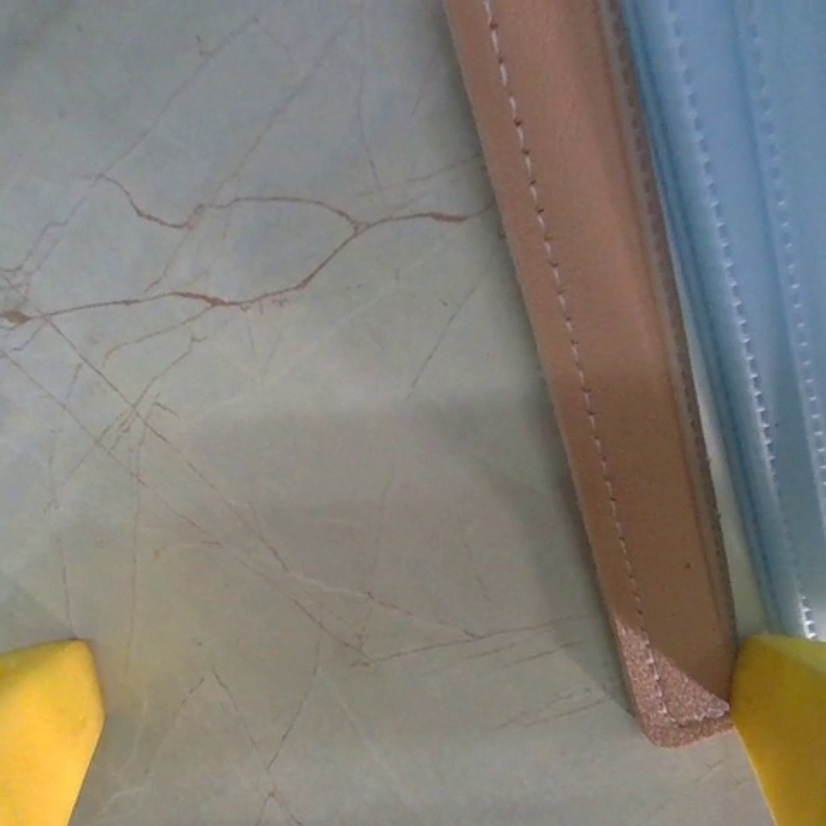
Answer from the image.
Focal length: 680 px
Query: Is the gap between the fingertips and the card holder located at x=761, y=90 smaller than 5.1 in?
[1] No
[2] Yes
Result: 2
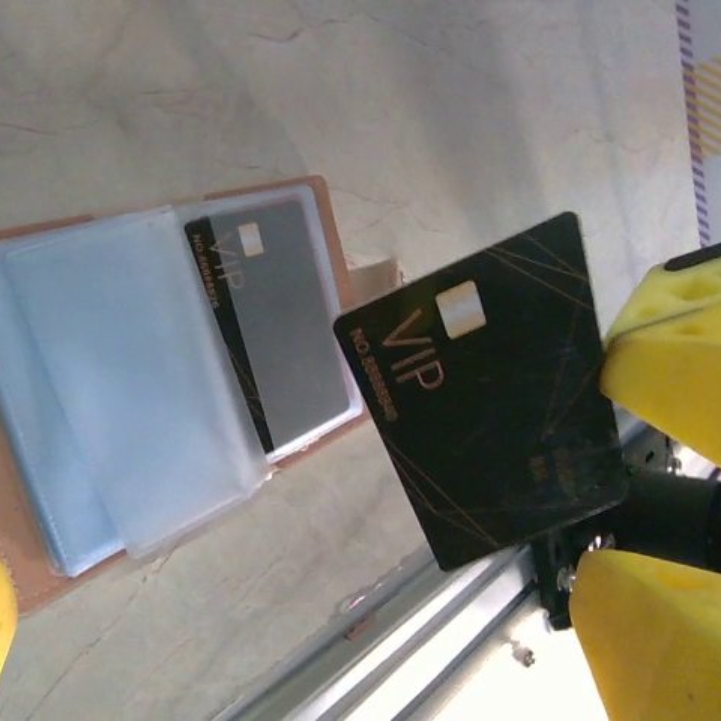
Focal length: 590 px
Query: Is the gap between the fingertips and the black VIP card located at x=476, y=361 smaller than 1.1 in?
[1] Yes
[2] No
Result: 2
